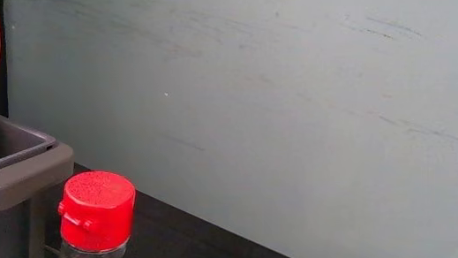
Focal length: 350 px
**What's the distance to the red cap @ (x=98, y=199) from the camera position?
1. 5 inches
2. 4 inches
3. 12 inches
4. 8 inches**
1.

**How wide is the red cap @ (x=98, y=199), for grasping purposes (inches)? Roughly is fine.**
1 inch

